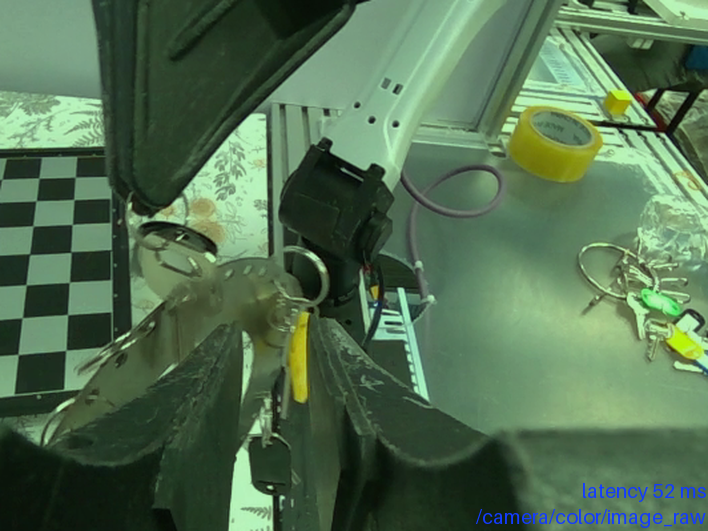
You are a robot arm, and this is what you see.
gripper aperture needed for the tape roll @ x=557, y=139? I'd estimate 4.0 inches.
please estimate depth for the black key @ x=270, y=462 About 16.9 inches from the camera.
